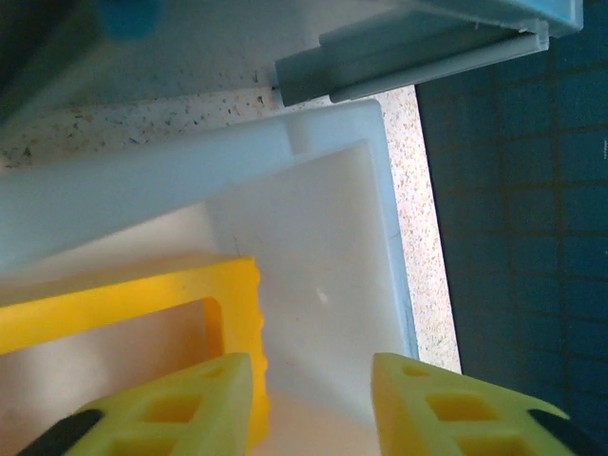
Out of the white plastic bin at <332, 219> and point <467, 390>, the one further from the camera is the white plastic bin at <332, 219>.
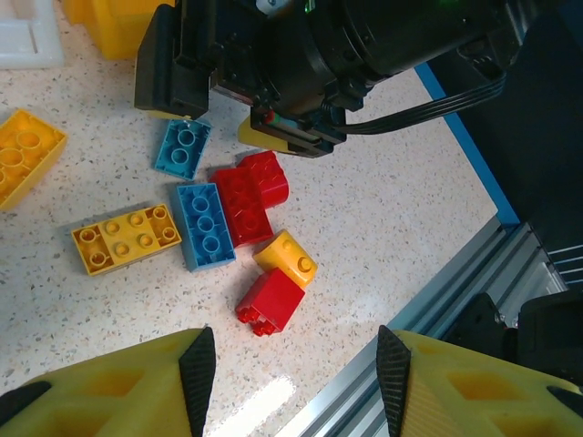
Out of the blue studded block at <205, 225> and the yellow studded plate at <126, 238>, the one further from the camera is the blue studded block.
